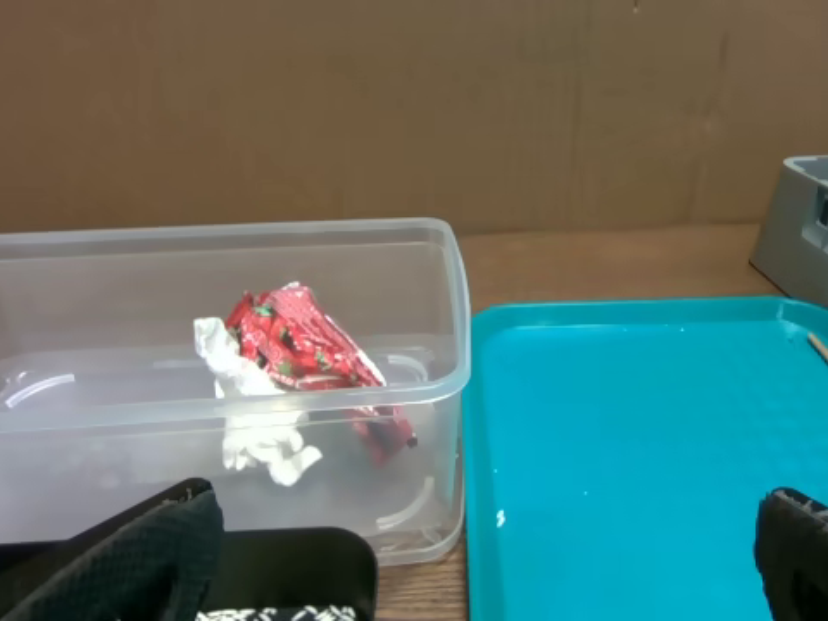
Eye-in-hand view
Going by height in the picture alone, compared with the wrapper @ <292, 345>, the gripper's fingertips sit lower.
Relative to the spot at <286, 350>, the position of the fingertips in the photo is lower.
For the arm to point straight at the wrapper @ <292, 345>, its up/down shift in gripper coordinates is 3.2 inches down.
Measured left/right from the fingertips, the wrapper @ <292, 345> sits 4.4 inches to the left.
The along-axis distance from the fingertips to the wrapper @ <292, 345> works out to 7.9 inches.
